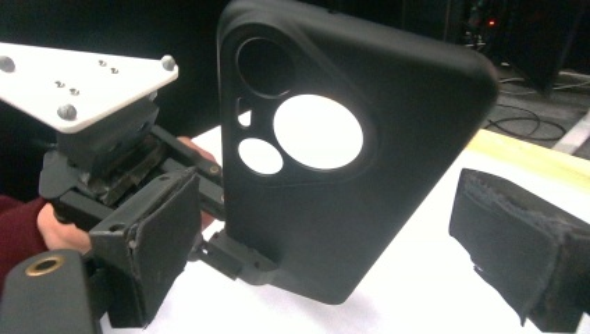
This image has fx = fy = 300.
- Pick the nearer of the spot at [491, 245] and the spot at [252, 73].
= spot at [491, 245]
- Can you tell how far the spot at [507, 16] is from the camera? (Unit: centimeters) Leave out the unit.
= 167
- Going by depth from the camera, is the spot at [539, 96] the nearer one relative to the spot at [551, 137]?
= No.
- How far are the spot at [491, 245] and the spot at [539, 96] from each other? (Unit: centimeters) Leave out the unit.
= 203
